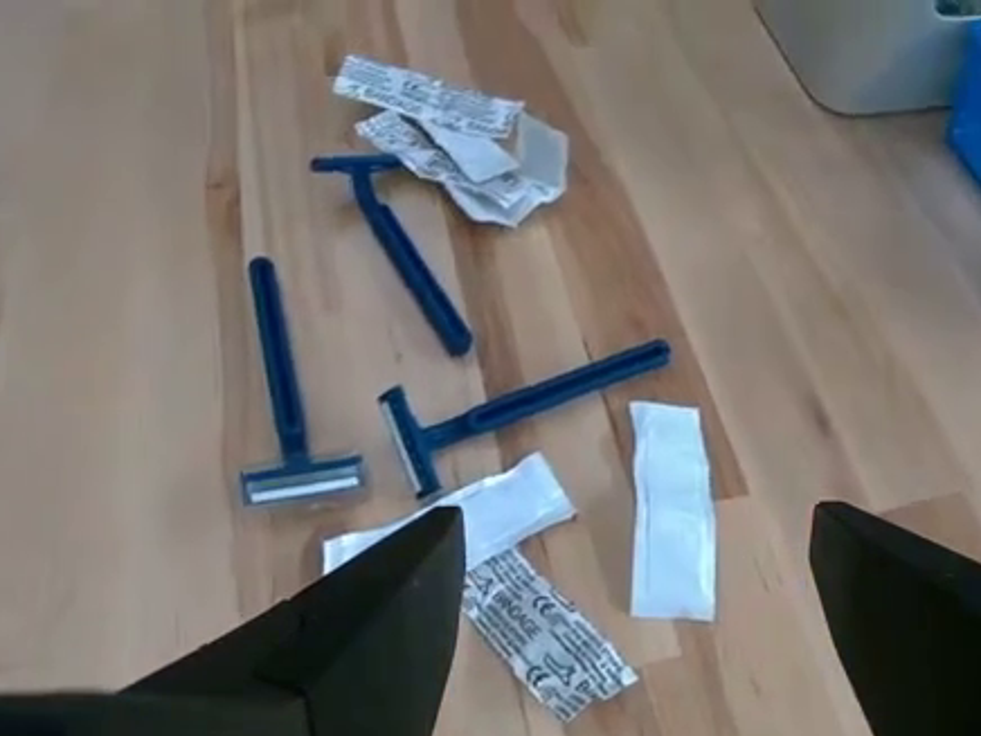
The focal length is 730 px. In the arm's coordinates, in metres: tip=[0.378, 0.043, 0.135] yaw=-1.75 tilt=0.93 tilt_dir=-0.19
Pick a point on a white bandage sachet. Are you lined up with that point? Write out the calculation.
White bandage sachet: at (673, 539)
Spot straight below the gripper: (609, 698)
Offset right in the picture ~ 0.024 m
Offset up in the picture ~ 0.054 m
Picture right, in the arm's axes = (cos(yaw), sin(yaw)) = (cos(-1.75), sin(-1.75)) = (-0.178, -0.984)
Picture up, in the arm's axes = (-sin(yaw), cos(yaw)) = (0.984, -0.178)
Move = offset right * picture right + offset up * picture up = 0.024 * (-0.178, -0.984) + 0.054 * (0.984, -0.178) = (0.049, -0.033) m
Target = tip + move = (0.378, 0.043) + (0.049, -0.033) = (0.427, 0.010) m
Distance to move = sqrt(0.049**2 + (-0.033)**2) = 0.059 m
Lined up (within 0.02 m)? 0.059 >= 0.02, so no
